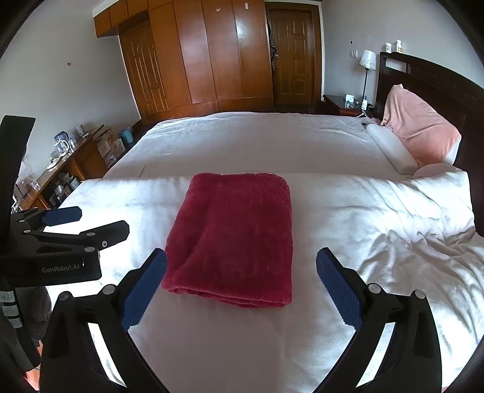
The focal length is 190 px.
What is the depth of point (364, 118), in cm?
124.1
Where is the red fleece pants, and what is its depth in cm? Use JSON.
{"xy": [236, 236], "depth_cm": 36.9}
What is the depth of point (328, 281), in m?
0.100
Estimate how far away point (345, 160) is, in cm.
86.5
